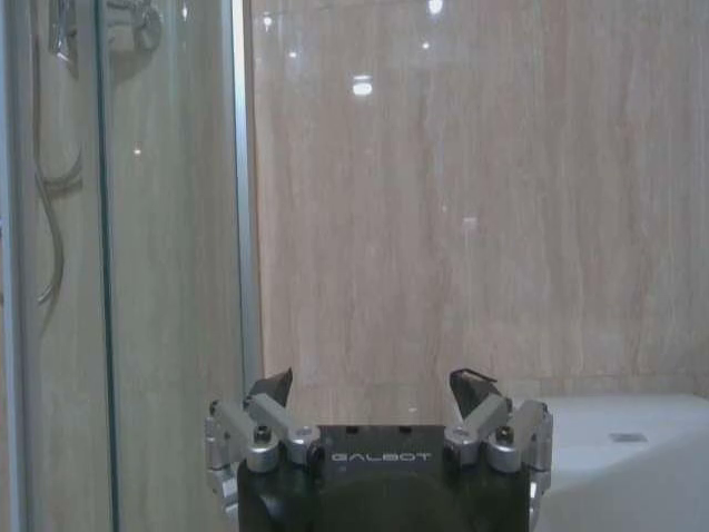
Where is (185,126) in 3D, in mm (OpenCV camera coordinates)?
(-278, -172, 595)

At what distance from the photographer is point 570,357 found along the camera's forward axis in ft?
2.163

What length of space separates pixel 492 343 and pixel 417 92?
0.404 metres

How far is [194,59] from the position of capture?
2.038 feet

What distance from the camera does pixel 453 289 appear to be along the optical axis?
2.286ft

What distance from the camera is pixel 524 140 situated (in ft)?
2.315

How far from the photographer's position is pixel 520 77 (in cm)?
71.8

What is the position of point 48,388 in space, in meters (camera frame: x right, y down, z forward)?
(-0.287, 0.086, 0.338)

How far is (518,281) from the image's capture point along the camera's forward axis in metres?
0.683

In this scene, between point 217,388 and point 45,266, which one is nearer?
point 45,266

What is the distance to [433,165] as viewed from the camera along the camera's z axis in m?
0.725

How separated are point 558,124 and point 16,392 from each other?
0.842 meters

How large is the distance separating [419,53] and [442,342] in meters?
0.445

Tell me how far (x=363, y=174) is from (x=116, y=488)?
55.1cm

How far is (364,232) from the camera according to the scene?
28.63 inches

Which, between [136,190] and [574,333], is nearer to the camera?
[136,190]

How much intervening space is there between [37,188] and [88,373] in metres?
0.150

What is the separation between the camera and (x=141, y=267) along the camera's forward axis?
0.475 meters

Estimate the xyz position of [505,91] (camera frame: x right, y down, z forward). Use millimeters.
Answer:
(302, -261, 719)

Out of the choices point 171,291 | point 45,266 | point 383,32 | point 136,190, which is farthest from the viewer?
point 383,32

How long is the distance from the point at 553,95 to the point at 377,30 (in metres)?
0.368

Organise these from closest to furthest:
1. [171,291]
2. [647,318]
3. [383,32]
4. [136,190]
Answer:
1. [136,190]
2. [171,291]
3. [647,318]
4. [383,32]

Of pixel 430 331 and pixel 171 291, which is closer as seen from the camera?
pixel 171 291
